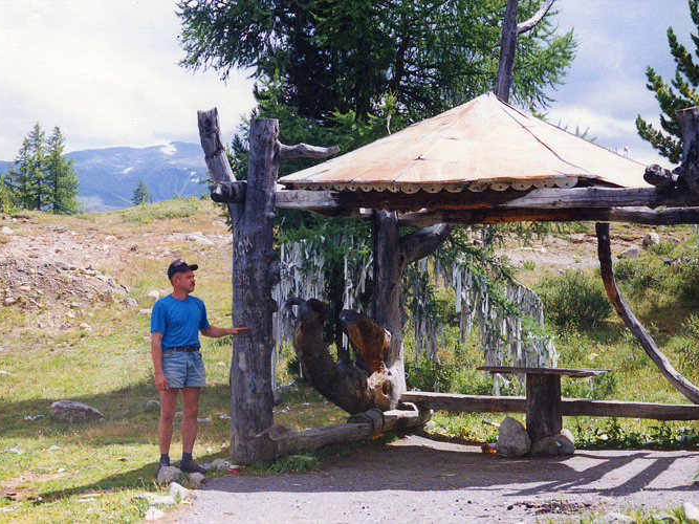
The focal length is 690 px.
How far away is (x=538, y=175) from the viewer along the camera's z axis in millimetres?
5910

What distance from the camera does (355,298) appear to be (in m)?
11.1

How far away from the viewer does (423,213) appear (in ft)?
29.3

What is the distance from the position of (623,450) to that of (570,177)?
392 centimetres

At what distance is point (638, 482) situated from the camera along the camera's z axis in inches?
233

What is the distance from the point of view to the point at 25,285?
66.7 ft

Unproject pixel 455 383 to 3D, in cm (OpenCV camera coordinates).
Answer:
(198, 227, 1292)

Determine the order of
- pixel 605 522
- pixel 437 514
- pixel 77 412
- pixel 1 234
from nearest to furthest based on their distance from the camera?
pixel 605 522 → pixel 437 514 → pixel 77 412 → pixel 1 234

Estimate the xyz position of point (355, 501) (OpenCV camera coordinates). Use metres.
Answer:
(0.05, 1.89, 5.47)

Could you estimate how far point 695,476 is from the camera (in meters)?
5.87

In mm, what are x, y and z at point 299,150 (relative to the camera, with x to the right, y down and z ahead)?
(-542, -1203, 7455)

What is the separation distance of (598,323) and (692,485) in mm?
12504

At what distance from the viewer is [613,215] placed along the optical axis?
7581 millimetres

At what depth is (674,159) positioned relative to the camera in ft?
53.5

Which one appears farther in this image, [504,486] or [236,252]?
[236,252]

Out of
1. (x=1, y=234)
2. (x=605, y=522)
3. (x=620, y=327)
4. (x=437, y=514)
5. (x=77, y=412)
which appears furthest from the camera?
(x=1, y=234)

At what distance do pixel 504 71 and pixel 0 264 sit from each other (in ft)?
56.8

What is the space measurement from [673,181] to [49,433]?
8764mm

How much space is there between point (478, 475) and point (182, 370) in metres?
3.00

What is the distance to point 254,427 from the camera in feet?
23.0

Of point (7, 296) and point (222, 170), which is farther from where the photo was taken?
point (7, 296)

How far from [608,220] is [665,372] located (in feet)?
7.27

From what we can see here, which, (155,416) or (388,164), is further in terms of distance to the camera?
(155,416)
